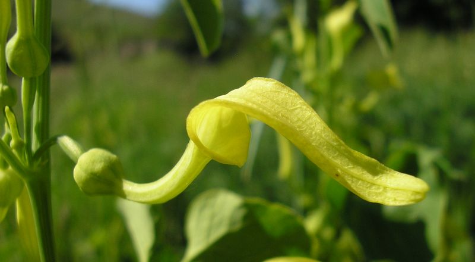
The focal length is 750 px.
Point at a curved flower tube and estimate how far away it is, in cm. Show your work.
Pixel: (291, 122)
Opposite edges: (84, 153), (426, 184)
Size in the image = sqrt((426 - 84)^2 + (184 - 153)^2) = 343 px
True size: about 3.8 cm
Distance from the camera = focal length * true size / size in the image = 750 * 3.8 / 343 = 8.3 cm
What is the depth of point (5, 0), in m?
0.104
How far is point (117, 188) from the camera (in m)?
0.097
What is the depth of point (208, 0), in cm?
11.8
